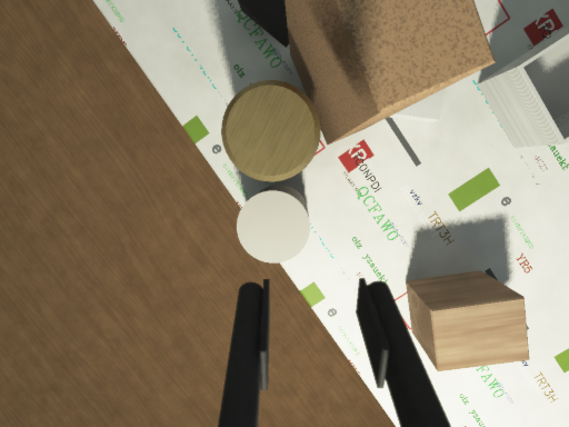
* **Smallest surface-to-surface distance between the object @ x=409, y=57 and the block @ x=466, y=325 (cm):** 15.5
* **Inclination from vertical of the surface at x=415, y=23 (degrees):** 90
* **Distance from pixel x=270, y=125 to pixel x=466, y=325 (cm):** 22.4
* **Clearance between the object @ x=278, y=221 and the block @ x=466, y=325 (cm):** 11.5
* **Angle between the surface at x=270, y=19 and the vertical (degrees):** 63
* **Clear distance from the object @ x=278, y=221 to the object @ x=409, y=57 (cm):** 5.3
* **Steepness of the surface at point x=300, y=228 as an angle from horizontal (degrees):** 0
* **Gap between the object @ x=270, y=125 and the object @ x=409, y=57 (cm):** 0.7
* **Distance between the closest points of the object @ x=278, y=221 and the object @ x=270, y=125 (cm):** 0.9
